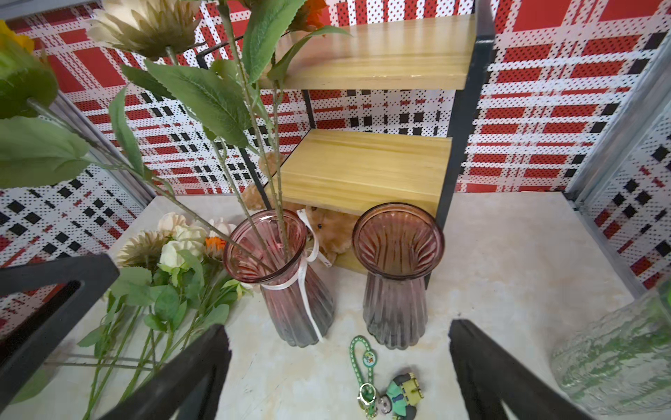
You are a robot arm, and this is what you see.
**Question:** With y measured downward from the top of the image, whose center has the higher y number, the plush toy at column 331, row 226 or the pinkish vase at column 297, row 309?
A. the plush toy
B. the pinkish vase
**Answer:** B.

**Question:** Sorting by position in the frame with the highest in the image listed first, which of the plush toy at column 331, row 226 or the brownish-purple vase at column 395, row 309 comes first?
A. the plush toy
B. the brownish-purple vase
**Answer:** A.

